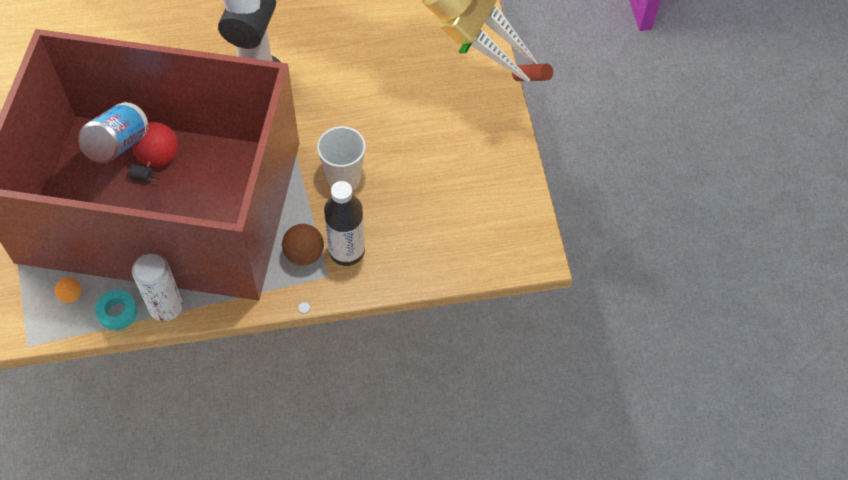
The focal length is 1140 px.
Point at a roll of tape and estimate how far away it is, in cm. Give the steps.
Location: (120, 319)
Endpoints: (98, 318), (133, 301)
Apparent size = sqrt((133 - 98)^2 + (318 - 301)^2) = 39 px
Actual size: about 5.8 cm
Distance = focal length * actual size / apparent size = 1140 * 5.8 / 39 = 169.5 cm
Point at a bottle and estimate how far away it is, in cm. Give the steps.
Location: (344, 225)
Endpoints: (325, 224), (363, 222)
Apparent size = sqrt((363 - 325)^2 + (224 - 222)^2) = 38 px
Actual size: about 5.7 cm
Distance = focal length * actual size / apparent size = 1140 * 5.7 / 38 = 171.0 cm
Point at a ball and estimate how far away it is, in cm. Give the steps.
Location: (302, 244)
Endpoints: (282, 245), (323, 245)
Apparent size = 323 - 282 = 41 px
Actual size: about 6.4 cm
Distance = focal length * actual size / apparent size = 1140 * 6.4 / 41 = 178.0 cm
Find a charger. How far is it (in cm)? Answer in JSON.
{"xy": [142, 174], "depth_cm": 186.3}
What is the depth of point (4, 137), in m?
1.686
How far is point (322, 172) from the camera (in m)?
1.903
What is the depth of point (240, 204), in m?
1.867
